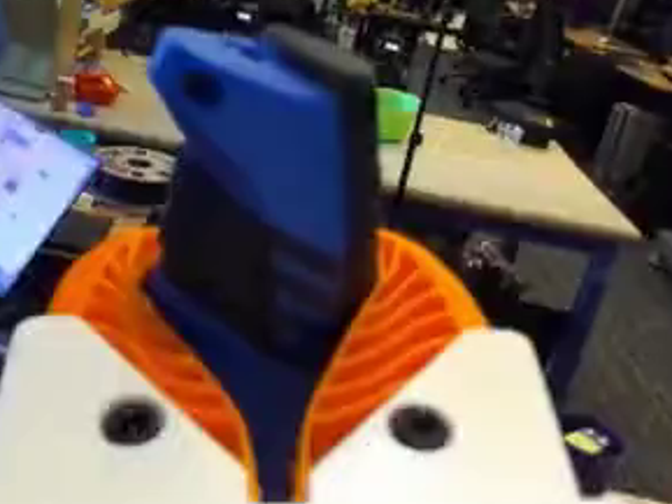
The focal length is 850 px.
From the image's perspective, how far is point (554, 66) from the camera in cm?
654.0

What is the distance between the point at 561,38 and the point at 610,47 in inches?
16.56

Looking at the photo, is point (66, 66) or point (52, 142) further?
point (66, 66)

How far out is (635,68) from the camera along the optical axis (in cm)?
576.5

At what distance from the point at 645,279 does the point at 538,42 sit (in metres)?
3.115

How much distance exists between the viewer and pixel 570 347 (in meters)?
2.395

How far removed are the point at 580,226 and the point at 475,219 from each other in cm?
27.6

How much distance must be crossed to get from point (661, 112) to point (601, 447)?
5215 mm

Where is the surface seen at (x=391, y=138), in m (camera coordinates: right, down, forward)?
(0.170, -0.357, 2.659)

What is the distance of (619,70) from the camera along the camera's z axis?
5867mm

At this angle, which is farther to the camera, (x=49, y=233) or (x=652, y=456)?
(x=652, y=456)

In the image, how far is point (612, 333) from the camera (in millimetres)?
3623

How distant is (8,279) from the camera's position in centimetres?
106.8

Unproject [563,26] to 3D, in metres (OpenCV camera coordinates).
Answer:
(1.795, -1.800, 6.847)

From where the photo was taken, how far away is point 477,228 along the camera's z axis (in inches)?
92.45

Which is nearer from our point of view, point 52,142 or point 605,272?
point 52,142

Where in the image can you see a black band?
(263, 196)

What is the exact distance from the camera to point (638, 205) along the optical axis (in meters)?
5.110
